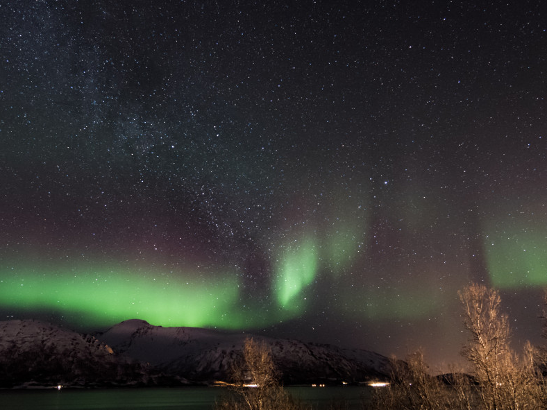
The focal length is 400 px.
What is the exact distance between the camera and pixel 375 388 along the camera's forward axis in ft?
160

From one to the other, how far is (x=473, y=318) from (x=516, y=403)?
489cm

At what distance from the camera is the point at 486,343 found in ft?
78.1

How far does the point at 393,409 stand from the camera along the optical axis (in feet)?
143

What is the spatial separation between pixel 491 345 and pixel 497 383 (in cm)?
220

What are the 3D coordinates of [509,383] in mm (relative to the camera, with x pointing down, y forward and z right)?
(10000, 22658, 13254)

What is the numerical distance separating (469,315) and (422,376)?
16515mm

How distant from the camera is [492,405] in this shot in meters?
23.3

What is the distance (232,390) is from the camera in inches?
1299

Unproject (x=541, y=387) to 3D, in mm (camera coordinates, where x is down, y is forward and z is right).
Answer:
(12270, 27168, 18042)

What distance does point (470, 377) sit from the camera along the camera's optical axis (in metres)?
28.9

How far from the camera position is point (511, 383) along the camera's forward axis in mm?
22423

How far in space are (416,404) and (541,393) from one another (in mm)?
16575

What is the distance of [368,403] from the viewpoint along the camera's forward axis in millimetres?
48548

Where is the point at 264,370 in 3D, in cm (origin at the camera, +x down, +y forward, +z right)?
(1365, 3324, -71)

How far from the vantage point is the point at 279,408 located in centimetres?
3384
